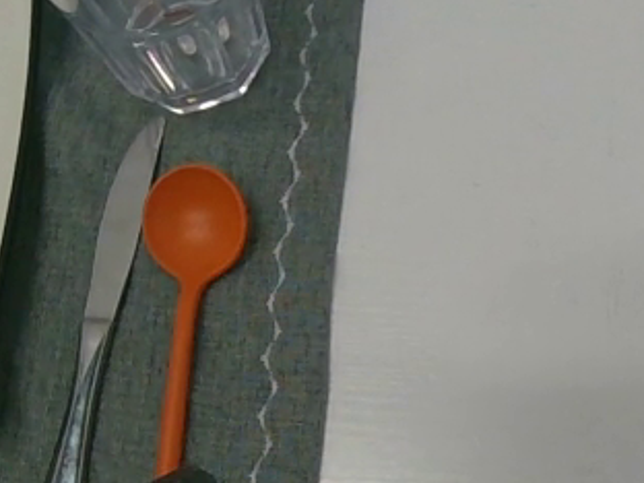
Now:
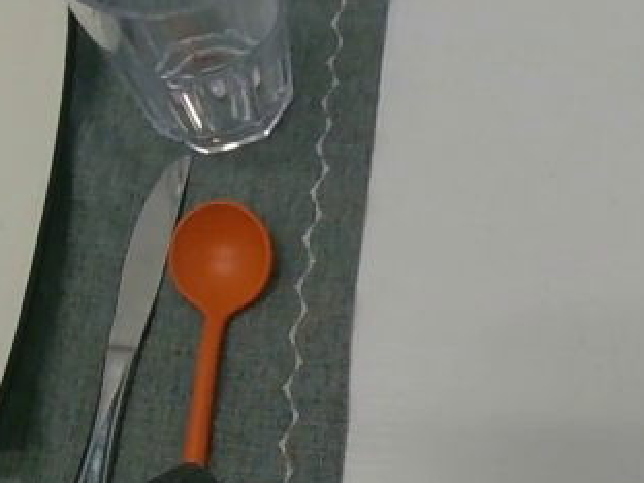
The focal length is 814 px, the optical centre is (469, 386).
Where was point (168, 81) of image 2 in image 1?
[132, 40]
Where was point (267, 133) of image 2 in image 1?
[243, 90]
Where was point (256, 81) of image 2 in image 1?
[225, 35]
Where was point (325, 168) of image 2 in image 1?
[303, 125]
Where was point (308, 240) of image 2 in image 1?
[286, 202]
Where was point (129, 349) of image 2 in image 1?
[104, 321]
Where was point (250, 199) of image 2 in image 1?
[226, 161]
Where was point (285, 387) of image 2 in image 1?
[264, 357]
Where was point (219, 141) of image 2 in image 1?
[194, 100]
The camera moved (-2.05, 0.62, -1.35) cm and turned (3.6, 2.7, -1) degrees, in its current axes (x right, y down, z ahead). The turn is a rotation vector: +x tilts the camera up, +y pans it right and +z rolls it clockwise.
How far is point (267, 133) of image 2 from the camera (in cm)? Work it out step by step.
Match in image 1: (243, 90)
Lens distortion: small
With the camera's turn undone = (243, 90) rotated by (-3.6, -2.7, 1) degrees = (211, 139)
Shift in x = 211 - 267 = -56 px
Pixels from centre = 211 - 469 = -258 px
Depth = (focal length * move right - pixels from centre * move ahead) / shift = (814 * (-2.05) - (-258) * (-1.35)) / (-56) = (-1668.7 - 348.3) / (-56) = -2017 / (-56) = 36.0 cm
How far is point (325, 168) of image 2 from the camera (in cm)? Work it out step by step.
Match in image 1: (303, 125)
Lens distortion: small
With the camera's turn undone = (303, 125) rotated by (-3.6, -2.7, 1) degrees = (270, 175)
Shift in x = 270 - 325 = -55 px
Pixels from centre = 270 - 469 = -199 px
Depth = (focal length * move right - pixels from centre * move ahead) / shift = (814 * (-2.05) - (-199) * (-1.35)) / (-55) = (-1668.7 - 268.65) / (-55) = -1937.35 / (-55) = 35.2 cm
